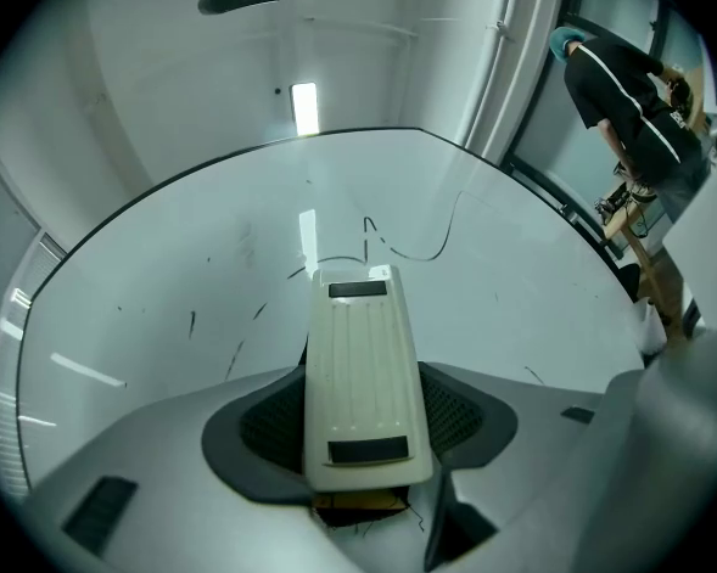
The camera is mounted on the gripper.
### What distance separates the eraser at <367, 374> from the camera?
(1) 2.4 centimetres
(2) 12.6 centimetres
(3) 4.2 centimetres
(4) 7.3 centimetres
4

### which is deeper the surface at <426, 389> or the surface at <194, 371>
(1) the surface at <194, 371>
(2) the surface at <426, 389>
1

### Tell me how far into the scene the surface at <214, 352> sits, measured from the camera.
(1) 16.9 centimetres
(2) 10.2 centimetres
2

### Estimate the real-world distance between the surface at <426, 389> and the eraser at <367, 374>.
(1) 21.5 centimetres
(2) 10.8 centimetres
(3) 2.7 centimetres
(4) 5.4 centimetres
3

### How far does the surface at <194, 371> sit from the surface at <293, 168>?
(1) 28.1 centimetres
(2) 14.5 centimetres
1

